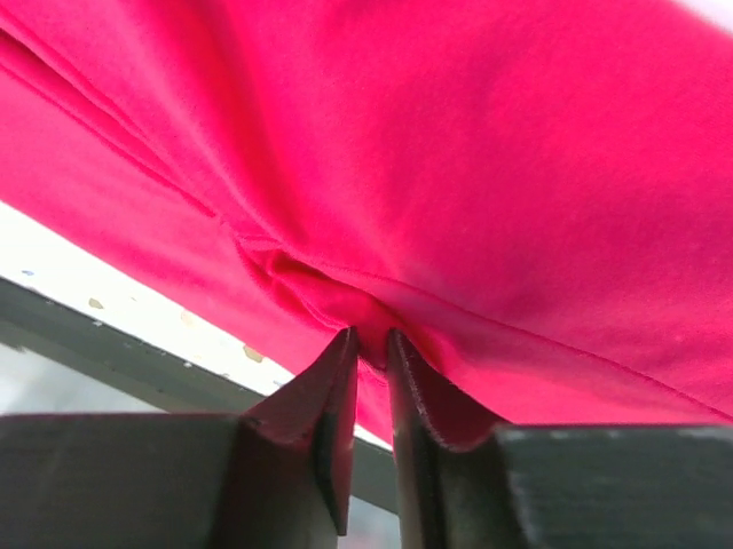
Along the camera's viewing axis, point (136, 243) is 7.8 inches out.
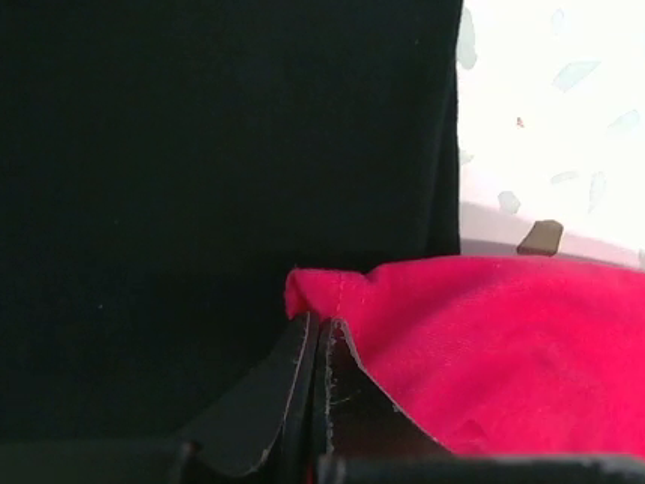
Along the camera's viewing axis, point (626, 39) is 7.5 inches out.
